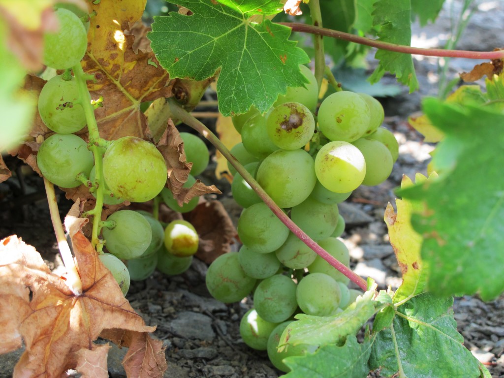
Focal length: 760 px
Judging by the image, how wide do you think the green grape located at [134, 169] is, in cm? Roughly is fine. Close to 2 centimeters.
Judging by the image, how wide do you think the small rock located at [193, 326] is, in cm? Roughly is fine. Close to 1 centimeter.
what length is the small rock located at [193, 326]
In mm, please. It's about 18 millimeters long.
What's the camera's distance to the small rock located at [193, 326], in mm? About 310 millimeters.
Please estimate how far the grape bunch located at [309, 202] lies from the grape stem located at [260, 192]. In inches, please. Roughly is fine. Roughly 1 inch.
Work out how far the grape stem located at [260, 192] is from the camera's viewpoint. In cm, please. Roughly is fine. Approximately 25 centimeters.
